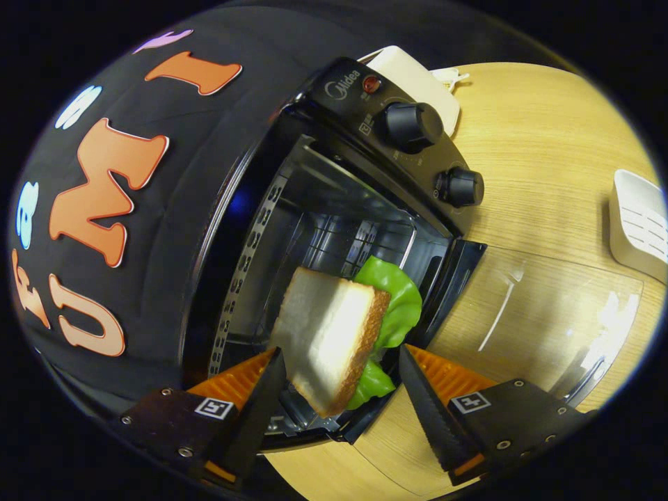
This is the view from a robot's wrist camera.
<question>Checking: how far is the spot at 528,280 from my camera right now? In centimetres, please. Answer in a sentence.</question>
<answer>The distance from the camera to the spot at 528,280 is 13 centimetres.</answer>
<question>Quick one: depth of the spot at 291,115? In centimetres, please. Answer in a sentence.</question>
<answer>The spot at 291,115 lies at roughly 7 centimetres from the camera.</answer>
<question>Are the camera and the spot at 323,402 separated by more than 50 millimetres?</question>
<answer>Yes.</answer>
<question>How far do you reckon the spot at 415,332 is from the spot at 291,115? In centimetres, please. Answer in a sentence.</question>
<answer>Measured in 3D, the distance from the spot at 415,332 to the spot at 291,115 is 18 centimetres.</answer>
